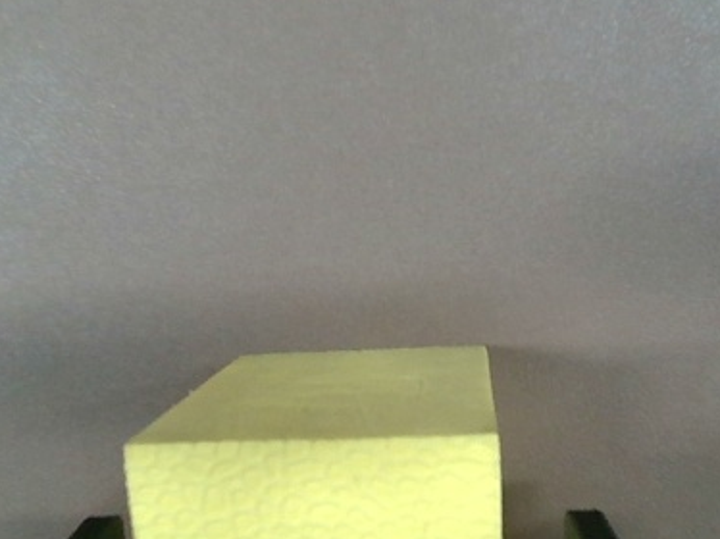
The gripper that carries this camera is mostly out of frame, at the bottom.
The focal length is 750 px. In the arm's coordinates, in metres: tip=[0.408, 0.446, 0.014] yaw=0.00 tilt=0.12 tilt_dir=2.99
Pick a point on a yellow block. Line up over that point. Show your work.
Yellow block: at (326, 528)
Spot straight below the gripper: (348, 524)
Error right in the picture ≈ 0.006 m (as if seen from straight overhead; perspective puts the point's pixel left of the landing spot)
Error up in the picture ≈ 0.022 m
Picture right, in the arm's axes = (cos(yaw), sin(yaw)) = (cos(0.00), sin(0.00)) = (1.000, 0.000)
Picture up, in the arm's axes = (-sin(yaw), cos(yaw)) = (0.000, 1.000)
Move = error right · picture right + error up · picture up = 0.006 · (1.000, 0.000) + 0.022 · (0.000, 1.000) = (0.006, 0.022) m
Goal = tip + move = (0.408, 0.446) + (0.006, 0.022) = (0.414, 0.468) m
Distance to move = √(0.006² + 0.022²) = 0.023 m
Lined up before moving (within 0.02 m)? 0.023 ≥ 0.02, so no
